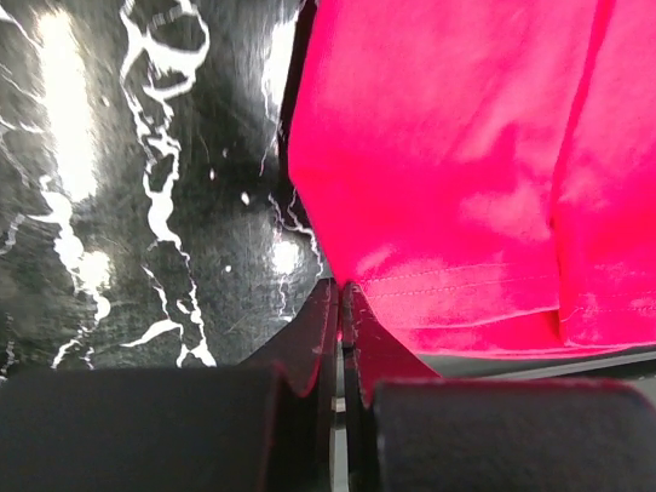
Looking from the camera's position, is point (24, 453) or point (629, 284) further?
point (629, 284)

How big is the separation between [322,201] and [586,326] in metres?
0.12

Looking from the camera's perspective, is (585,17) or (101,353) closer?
(585,17)

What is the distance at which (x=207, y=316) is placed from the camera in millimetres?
197

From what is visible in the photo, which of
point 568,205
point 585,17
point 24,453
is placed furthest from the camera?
point 568,205

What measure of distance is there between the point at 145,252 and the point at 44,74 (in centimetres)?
6.7

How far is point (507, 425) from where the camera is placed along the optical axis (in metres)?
0.03

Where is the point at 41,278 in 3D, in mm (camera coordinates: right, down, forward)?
(-103, 12, 174)

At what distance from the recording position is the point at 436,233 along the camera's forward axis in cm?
17.2

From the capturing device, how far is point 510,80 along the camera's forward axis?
0.17 metres

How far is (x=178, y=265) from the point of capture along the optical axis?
7.27 inches

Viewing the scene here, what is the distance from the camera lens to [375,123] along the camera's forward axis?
6.30 inches

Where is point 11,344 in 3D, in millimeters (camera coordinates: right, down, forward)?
(-119, 37, 181)

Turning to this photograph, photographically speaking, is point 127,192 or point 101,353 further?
point 101,353

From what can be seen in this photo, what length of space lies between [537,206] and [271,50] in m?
0.12

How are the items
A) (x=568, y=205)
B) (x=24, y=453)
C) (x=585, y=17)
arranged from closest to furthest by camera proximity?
(x=24, y=453)
(x=585, y=17)
(x=568, y=205)

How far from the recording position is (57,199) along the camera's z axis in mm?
164

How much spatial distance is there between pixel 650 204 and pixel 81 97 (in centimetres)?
21.8

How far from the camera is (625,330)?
19.0cm

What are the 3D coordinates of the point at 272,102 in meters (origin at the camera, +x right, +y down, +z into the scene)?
(-0.020, -0.051, 0.168)

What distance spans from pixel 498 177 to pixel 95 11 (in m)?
0.15

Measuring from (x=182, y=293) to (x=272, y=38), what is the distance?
10.2 centimetres

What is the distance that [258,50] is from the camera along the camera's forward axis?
160 millimetres
